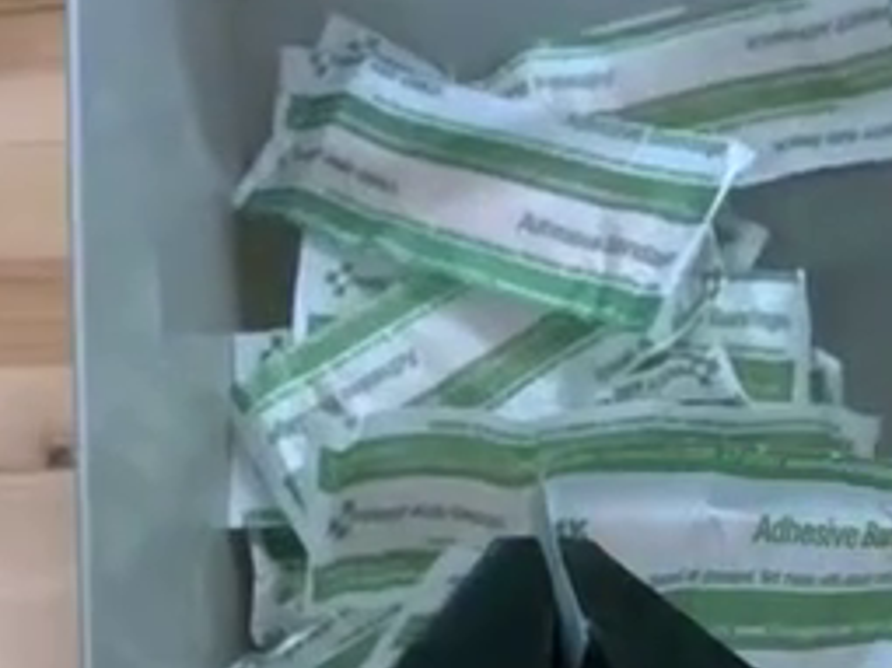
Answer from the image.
[request] Compute the real length of the green-white strip packet seen at (501,194). Answer in a sentence.
[reply] It measures roughly 0.077 m.
[request] Please report the distance between the lens and the white packet seen at (820,71). Answer in a sentence.
[reply] I'd estimate 0.189 m.
[request] How far are the green-white strip packet seen at (501,194) and the white packet seen at (820,71) from each other? Tell me briefly.
[reply] 0.057 m
